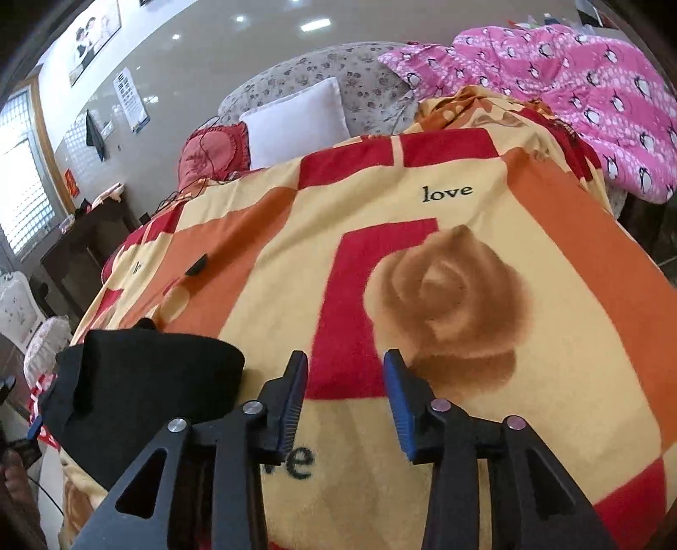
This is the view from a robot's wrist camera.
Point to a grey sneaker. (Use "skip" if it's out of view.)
skip
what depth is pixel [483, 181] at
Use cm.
22.0 centimetres
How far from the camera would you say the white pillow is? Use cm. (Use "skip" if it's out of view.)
71.5 centimetres
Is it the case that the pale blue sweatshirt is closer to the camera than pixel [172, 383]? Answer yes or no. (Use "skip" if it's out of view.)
skip
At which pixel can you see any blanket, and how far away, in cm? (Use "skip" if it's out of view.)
[444, 275], 15.9 centimetres
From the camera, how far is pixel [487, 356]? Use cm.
11.1 centimetres
